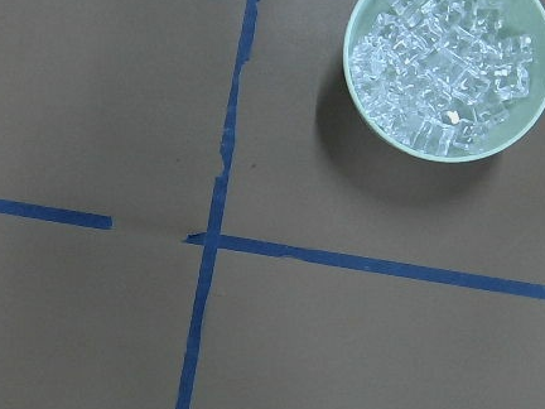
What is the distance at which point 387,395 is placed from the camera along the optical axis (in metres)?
0.41

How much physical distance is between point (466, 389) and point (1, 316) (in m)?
0.33

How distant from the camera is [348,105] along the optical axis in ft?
1.39

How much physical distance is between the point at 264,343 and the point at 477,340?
151 millimetres

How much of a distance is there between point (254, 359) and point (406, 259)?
5.09 inches

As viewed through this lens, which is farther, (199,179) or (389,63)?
(199,179)

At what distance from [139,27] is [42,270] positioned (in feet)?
0.62

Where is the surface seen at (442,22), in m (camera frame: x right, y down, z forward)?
(0.113, -0.122, 0.392)

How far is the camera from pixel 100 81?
421mm

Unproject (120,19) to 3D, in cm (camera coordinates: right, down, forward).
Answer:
(-11.0, -13.4, 42.4)

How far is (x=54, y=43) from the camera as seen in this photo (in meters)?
0.42

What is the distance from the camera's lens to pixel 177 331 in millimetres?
409

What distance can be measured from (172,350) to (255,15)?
0.812ft

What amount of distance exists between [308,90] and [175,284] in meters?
0.17

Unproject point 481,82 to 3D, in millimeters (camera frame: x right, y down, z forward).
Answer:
(139, -81, 390)

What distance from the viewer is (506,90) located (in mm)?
390

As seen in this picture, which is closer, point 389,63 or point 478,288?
point 389,63

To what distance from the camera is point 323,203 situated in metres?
0.42

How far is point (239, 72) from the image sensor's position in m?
0.42

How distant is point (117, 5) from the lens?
0.42 metres
